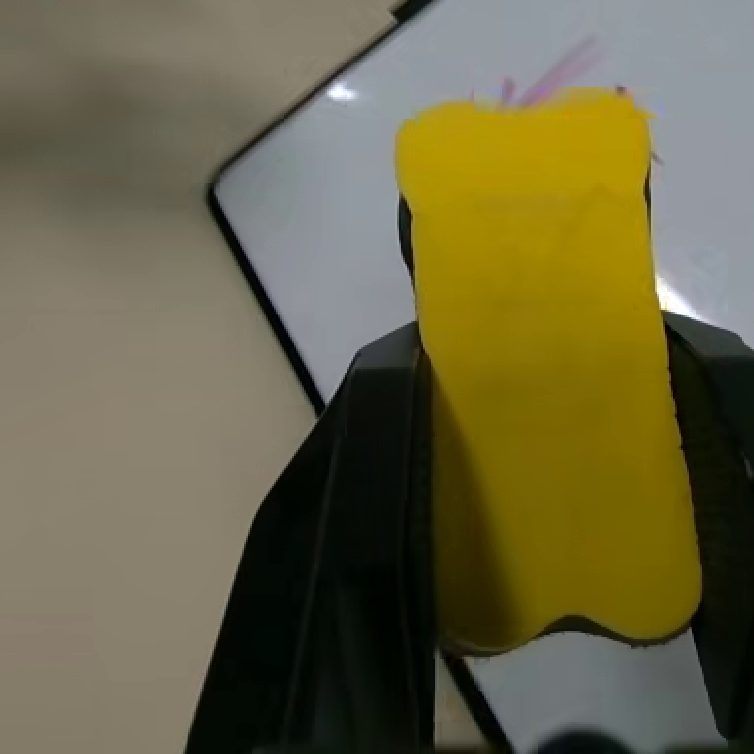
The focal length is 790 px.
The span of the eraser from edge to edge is 0.025 m.
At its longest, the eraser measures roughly 0.059 m.
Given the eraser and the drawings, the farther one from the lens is the drawings.
